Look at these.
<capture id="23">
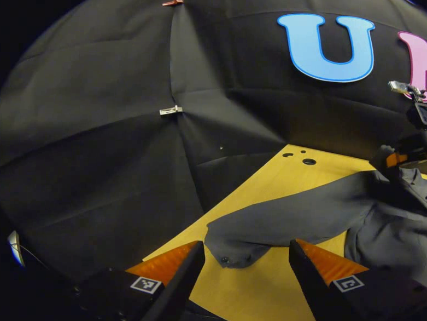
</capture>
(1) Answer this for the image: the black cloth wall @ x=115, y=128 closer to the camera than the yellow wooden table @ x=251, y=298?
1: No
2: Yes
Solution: 1: No
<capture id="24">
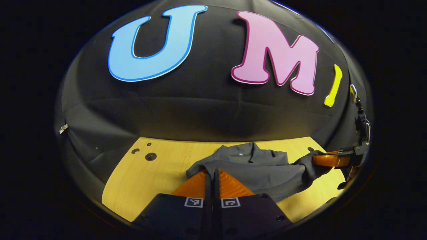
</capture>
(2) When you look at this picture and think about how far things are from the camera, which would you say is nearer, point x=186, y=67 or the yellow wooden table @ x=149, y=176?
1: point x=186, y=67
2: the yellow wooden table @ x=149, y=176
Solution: 1: point x=186, y=67
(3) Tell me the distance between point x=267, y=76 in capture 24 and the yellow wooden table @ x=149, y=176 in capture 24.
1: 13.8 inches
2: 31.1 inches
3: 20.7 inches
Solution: 3: 20.7 inches
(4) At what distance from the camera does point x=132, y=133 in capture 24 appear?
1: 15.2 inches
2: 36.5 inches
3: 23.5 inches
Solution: 1: 15.2 inches
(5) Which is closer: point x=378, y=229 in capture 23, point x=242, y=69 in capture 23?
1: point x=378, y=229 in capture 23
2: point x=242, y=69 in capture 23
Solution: 1: point x=378, y=229 in capture 23
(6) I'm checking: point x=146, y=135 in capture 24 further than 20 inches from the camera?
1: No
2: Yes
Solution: 1: No
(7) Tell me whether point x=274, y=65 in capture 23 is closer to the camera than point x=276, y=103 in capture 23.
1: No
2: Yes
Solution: 2: Yes
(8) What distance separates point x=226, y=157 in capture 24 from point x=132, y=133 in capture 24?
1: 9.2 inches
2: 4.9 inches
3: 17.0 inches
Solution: 3: 17.0 inches
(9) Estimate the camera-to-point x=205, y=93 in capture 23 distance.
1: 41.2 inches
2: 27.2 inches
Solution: 2: 27.2 inches
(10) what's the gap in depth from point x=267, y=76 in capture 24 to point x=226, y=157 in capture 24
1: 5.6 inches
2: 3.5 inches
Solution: 1: 5.6 inches
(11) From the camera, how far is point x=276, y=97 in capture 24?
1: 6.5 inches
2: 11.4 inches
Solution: 2: 11.4 inches
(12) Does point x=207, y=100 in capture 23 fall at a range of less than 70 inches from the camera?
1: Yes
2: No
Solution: 1: Yes
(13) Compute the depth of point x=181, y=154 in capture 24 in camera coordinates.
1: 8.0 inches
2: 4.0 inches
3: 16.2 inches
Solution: 3: 16.2 inches
